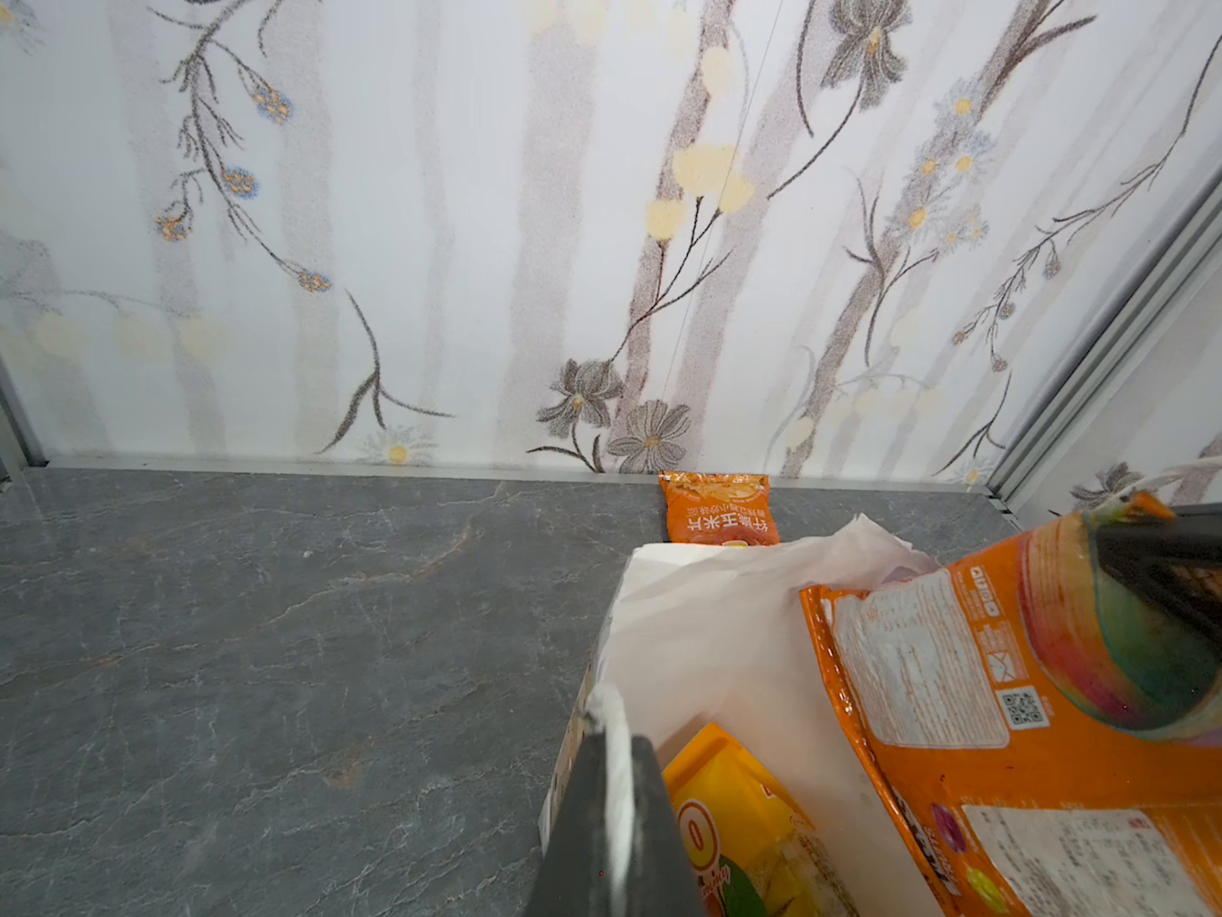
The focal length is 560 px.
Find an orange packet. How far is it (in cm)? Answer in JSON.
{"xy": [716, 502], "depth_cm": 61.1}
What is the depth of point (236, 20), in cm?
37.7
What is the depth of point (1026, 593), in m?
0.19
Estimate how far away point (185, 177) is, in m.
0.42
